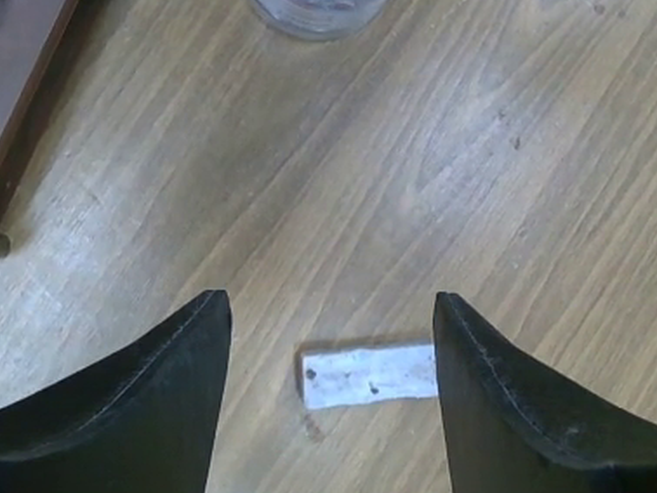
(1) the depth at pixel x=66, y=254? Tell me briefly.
Solution: In this image, the depth of pixel x=66, y=254 is roughly 24.3 cm.
(2) Can you tell how far pixel x=353, y=122 is from the camera? Tell me briefly.
Solution: In this image, the depth of pixel x=353, y=122 is roughly 25.8 cm.
(3) What distance is pixel x=311, y=351 from the camera at? Tell me briefly.
Solution: The camera is separated from pixel x=311, y=351 by 26.0 cm.
(4) Estimate how far from the lens pixel x=272, y=139 is. Tell me briefly.
Solution: Pixel x=272, y=139 is at a depth of 25.3 cm.
(5) I want to know how far pixel x=411, y=268 is from the camera. Tell me briefly.
Solution: Pixel x=411, y=268 is at a depth of 26.7 cm.
(6) camera to pixel x=2, y=132 distance pls
Tell me briefly.
Solution: Measured from the camera, pixel x=2, y=132 is 19.4 cm away.
